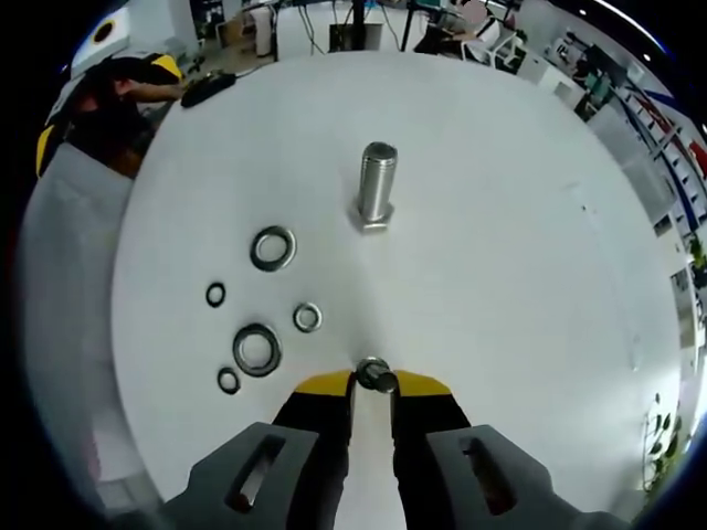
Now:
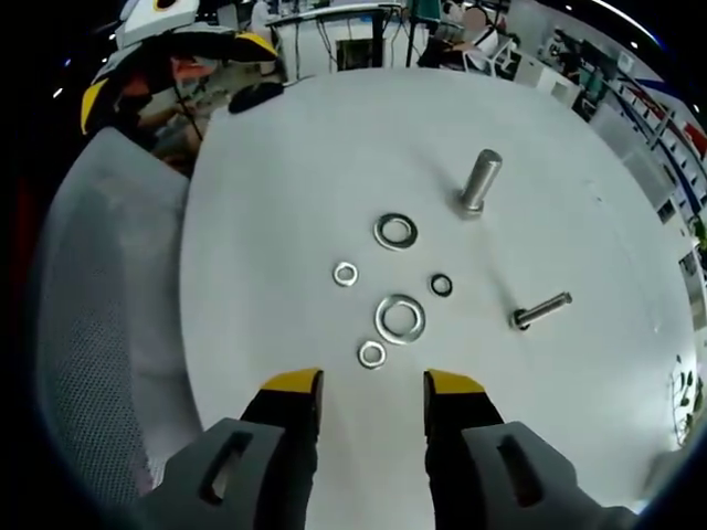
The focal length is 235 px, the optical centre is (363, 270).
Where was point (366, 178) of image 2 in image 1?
[264, 183]
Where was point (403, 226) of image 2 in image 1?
[279, 244]
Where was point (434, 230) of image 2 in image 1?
[317, 248]
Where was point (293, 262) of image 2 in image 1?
[181, 277]
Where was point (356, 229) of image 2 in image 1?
[236, 244]
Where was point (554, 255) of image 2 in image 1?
[495, 283]
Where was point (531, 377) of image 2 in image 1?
hidden
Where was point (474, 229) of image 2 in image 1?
[374, 246]
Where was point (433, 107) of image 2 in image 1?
[383, 93]
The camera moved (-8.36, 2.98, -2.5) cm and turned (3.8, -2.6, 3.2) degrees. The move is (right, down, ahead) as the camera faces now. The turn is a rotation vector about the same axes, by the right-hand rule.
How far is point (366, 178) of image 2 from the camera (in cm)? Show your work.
Match in image 1: (264, 183)
Lens distortion: too large to triangulate
Depth by eye: about 21.4 cm
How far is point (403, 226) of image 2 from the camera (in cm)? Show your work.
Match in image 1: (279, 244)
Lens distortion: small
With the camera's turn undone = (279, 244) rotated by (-3.8, 2.6, -3.2) degrees = (290, 264)
Shift in x = 290 - 403 = -113 px
Pixels from centre = 290 - 363 = -73 px
Depth = (focal length * move right - pixels from centre * move ahead) / shift = (235 * (-8.36) - (-73) * (-2.5)) / (-113) = (-1964.6 - 182.5) / (-113) = -2147.1 / (-113) = 19.0 cm
